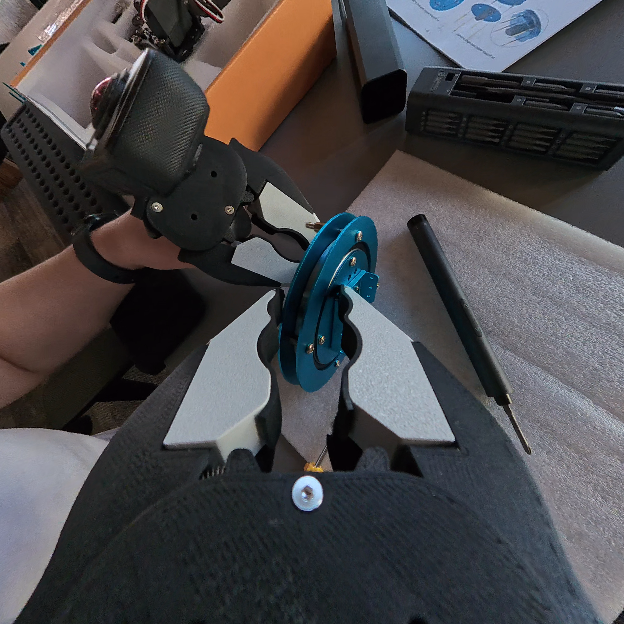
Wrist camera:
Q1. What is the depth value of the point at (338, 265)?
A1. 148 millimeters, roughly.

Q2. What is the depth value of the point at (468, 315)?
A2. 198 millimeters, roughly.

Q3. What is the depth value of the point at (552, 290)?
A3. 200 millimeters, roughly.

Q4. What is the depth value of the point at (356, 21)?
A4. 268 millimeters, roughly.

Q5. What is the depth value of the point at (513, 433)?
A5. 186 millimeters, roughly.

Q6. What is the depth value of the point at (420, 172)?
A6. 254 millimeters, roughly.

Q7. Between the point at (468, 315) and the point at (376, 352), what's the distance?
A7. roughly 145 millimeters

